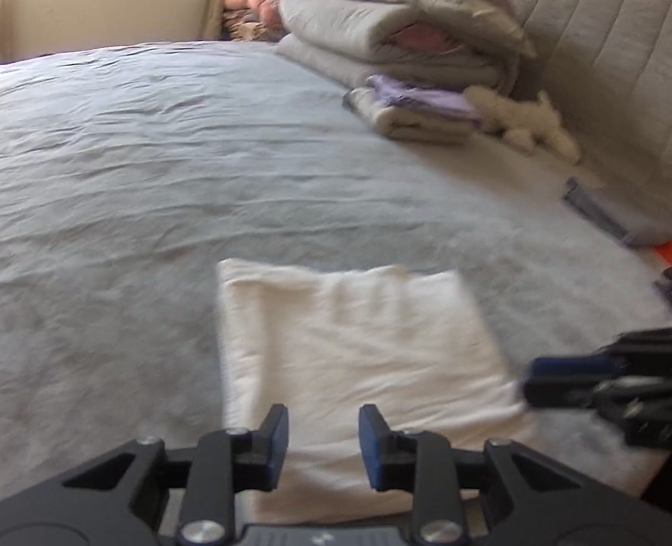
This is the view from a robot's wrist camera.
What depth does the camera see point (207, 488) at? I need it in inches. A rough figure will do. ~3 in
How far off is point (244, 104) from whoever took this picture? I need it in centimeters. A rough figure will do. ~67 cm
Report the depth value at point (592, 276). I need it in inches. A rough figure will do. ~17 in
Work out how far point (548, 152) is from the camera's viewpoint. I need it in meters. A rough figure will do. ~0.87 m
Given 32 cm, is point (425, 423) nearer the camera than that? yes
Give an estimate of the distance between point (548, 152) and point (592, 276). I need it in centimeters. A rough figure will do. ~56 cm
